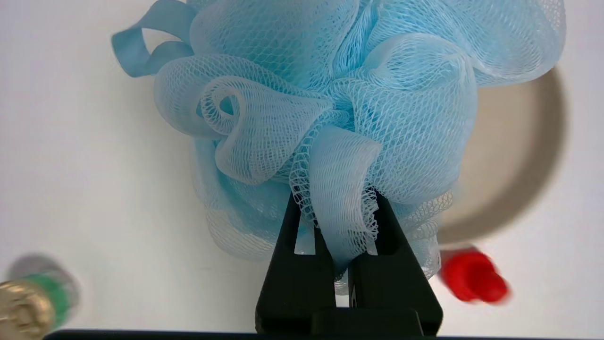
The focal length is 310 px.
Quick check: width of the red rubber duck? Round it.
5 centimeters
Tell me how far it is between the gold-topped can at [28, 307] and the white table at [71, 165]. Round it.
13 centimeters
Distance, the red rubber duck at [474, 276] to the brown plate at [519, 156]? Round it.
12 centimeters
